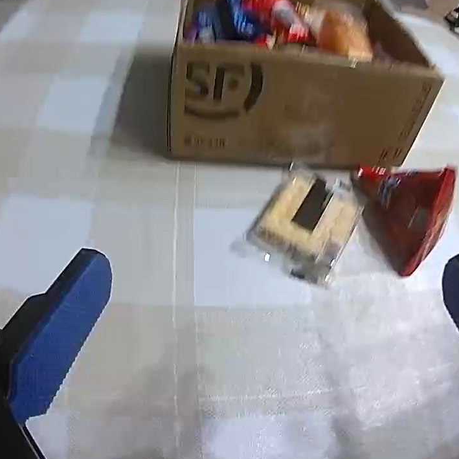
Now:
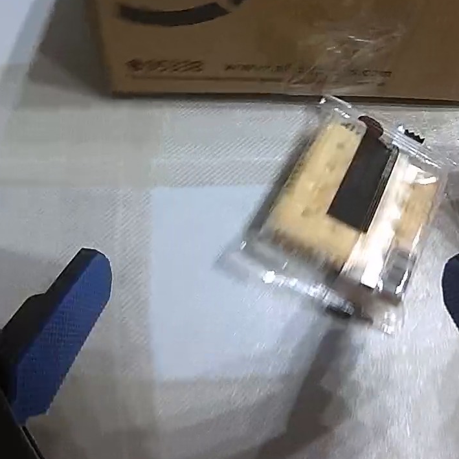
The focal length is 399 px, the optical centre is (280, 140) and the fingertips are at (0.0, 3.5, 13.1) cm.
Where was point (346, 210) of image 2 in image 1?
[302, 221]
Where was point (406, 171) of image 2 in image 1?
[337, 202]
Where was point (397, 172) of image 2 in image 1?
[332, 202]
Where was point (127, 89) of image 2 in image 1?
[180, 154]
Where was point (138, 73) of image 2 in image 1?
[188, 145]
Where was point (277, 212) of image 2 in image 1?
[264, 221]
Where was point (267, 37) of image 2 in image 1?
[263, 128]
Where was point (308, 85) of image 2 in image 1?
[284, 155]
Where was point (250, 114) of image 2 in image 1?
[251, 172]
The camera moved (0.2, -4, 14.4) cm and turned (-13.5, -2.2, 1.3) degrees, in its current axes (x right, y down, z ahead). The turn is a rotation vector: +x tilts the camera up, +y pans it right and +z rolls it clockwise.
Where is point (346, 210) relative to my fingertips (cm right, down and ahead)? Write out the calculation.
Match in image 1: (302, 221)
Lens distortion: small
Without the rotation = (302, 221) rotated by (13.5, 2.2, -1.3) degrees = (318, 125)
Shift in y = 125 - 210 = -85 px
Pixels from centre = 125 - 140 = -15 px
Depth = (focal length × move down - pixels from centre × move ahead) / shift = (399 × (-4) - (-15) × 14.4) / (-85) = (-1596 - (-216)) / (-85) = -1380 / (-85) = 16.2 cm
Right of the camera = (x - centre x) × depth / focal length = (346 - 280) × 16.2 / 399 = 2.7 cm
Down from the camera = (y - centre y) × depth / focal length = (210 - 140) × 16.2 / 399 = 2.8 cm
Offset = (right, down, depth) - fingertips = (2.7, 2.8, 16.2) - (0.0, 3.5, 13.1) = (2.7, -0.7, 3.1) cm
Would the fingertips close on that exact spot? no
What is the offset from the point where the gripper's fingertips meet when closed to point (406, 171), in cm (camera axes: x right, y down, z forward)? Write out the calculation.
Match in image 1: (337, 202)
Lens distortion: small
Without the rotation = (337, 202) rotated by (13.5, 2.2, -1.3) degrees = (353, 106)
Shift in y = 106 - 171 = -65 px
Pixels from centre = 106 - 140 = -34 px
Depth = (focal length × move down - pixels from centre × move ahead) / shift = (399 × (-4) - (-34) × 14.4) / (-65) = (-1596 - (-489.6)) / (-65) = -1106.4 / (-65) = 17.0 cm
Right of the camera ≈ 5.6 cm
Down from the camera ≈ 1.4 cm
Offset = (right, down, depth) - fingertips = (5.6, 1.4, 17.0) - (0.0, 3.5, 13.1) = (5.6, -2.1, 3.9) cm
Would the fingertips close on that exact spot? no
